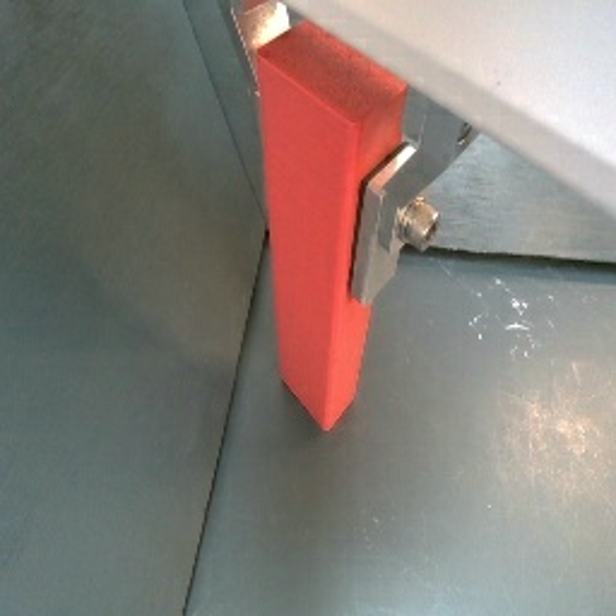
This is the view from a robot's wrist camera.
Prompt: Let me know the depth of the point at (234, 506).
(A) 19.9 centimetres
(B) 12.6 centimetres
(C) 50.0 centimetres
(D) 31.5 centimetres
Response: (A)

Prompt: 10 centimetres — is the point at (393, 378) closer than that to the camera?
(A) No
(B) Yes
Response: (A)

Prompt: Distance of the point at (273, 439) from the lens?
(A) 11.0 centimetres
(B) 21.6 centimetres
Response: (B)

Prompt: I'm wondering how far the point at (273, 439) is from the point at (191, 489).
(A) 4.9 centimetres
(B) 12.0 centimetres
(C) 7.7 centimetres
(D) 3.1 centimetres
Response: (A)

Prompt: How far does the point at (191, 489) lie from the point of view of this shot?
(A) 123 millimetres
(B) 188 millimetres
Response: (B)

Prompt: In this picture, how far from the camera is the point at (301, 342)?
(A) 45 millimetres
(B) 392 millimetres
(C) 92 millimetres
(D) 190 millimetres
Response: (D)

